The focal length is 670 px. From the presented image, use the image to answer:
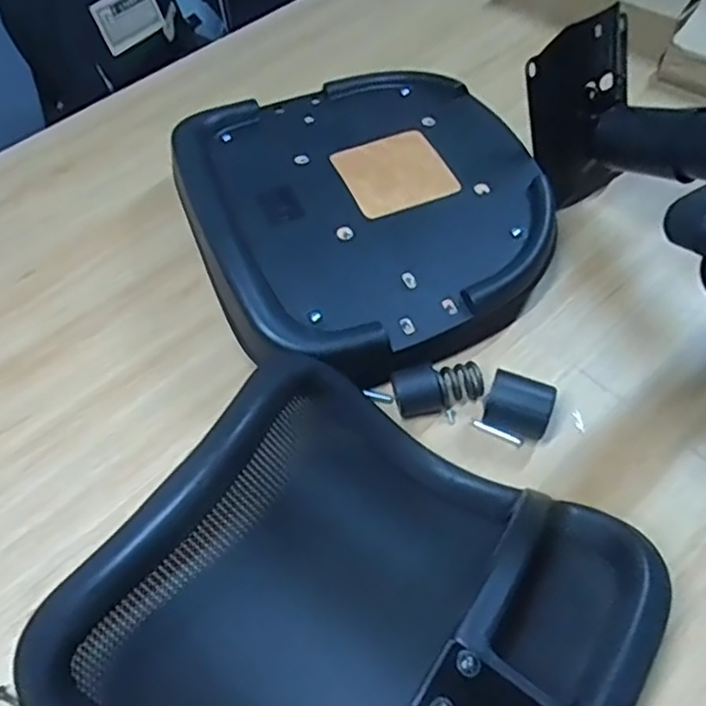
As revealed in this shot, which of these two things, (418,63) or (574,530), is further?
(418,63)

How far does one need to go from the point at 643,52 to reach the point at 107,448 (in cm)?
100.5

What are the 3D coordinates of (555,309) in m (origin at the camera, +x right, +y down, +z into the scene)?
(0.239, -0.051, 0.788)

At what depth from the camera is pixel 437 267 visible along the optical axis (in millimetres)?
748

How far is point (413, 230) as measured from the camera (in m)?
0.771

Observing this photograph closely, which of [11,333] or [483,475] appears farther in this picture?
[11,333]

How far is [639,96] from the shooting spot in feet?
3.520

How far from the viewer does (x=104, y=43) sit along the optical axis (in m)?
1.168

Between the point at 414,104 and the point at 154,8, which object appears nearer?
the point at 414,104

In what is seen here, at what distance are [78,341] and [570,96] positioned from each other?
2.113ft

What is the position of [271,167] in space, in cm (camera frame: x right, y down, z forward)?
(-10.2, -23.1, 83.3)

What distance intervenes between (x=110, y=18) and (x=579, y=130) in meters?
0.847

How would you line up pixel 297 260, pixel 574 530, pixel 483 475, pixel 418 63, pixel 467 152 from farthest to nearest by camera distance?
pixel 418 63 → pixel 467 152 → pixel 297 260 → pixel 483 475 → pixel 574 530

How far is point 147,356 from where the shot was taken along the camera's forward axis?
2.530ft

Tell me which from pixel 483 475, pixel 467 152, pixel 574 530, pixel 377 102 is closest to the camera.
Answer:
pixel 574 530

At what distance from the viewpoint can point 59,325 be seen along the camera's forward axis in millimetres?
787

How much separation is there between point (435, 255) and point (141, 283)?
35.8 cm

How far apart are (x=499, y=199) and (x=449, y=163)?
86 millimetres

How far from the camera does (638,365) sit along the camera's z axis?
73.0 cm

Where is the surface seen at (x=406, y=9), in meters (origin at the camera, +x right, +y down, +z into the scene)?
(0.095, -0.611, 1.191)

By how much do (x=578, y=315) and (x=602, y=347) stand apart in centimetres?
5.2

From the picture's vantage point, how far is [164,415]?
0.730 meters

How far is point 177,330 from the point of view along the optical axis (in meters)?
0.786
